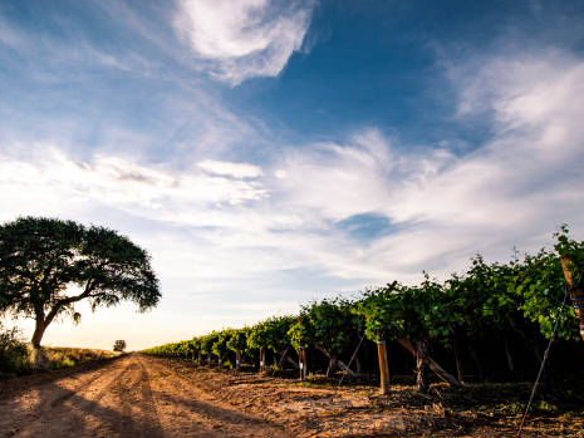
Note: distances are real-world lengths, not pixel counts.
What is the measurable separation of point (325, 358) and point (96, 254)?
19316 millimetres

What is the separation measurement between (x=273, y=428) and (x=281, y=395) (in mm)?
4198

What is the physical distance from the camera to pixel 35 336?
23065 mm

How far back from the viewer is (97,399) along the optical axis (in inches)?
375

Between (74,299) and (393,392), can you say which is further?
(74,299)

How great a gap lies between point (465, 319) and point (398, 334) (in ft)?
6.31

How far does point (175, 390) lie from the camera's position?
1233 cm

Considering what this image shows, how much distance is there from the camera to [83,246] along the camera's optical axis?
25290 mm

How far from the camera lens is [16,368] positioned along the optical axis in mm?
16010

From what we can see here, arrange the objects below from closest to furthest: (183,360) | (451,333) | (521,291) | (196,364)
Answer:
(521,291)
(451,333)
(196,364)
(183,360)

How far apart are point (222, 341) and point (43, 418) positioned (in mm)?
22252

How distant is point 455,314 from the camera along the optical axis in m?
10.3

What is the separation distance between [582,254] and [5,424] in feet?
37.9

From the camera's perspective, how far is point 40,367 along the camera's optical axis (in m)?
18.8

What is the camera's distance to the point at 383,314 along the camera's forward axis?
1102 cm

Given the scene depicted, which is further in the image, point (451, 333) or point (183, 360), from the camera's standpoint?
point (183, 360)

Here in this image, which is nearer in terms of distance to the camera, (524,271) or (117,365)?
(524,271)

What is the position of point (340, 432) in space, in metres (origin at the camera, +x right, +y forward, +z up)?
(0.90, 6.66, -4.13)

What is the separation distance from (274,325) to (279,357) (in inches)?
201

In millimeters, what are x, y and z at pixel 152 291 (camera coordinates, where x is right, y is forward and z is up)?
(-12687, 29481, -6642)

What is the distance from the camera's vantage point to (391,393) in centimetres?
1032

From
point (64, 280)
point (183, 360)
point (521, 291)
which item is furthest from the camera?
point (183, 360)

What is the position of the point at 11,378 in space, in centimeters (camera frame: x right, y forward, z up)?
(-1278, 1410, -730)
